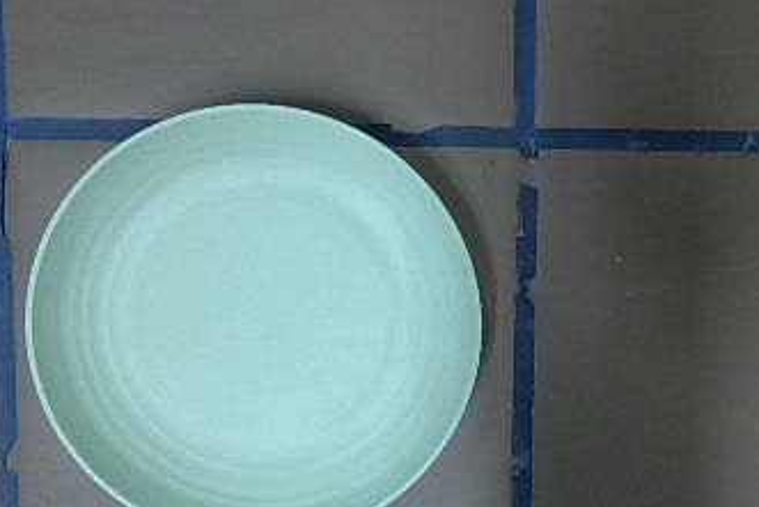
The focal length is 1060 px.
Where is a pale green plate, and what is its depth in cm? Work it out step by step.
Location: (253, 326)
Opposite edges: (93, 165), (411, 483)
Apparent size = sqrt((411 - 93)^2 + (483 - 165)^2) = 450 px
Actual size ≈ 20.0 cm
Distance = focal length * actual size / apparent size = 1060 * 20.0 / 450 = 47.1 cm
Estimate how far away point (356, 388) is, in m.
0.51
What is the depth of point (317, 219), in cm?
49.7
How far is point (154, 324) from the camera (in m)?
0.50
